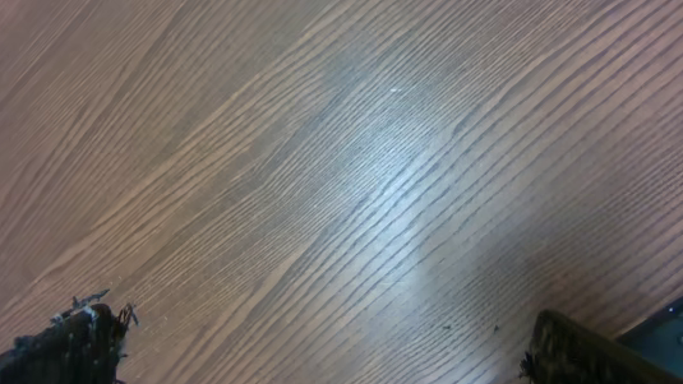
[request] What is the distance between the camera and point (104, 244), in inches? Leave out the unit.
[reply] 17.4
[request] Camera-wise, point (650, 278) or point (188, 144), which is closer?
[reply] point (650, 278)
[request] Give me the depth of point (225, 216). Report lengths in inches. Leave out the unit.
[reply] 16.0
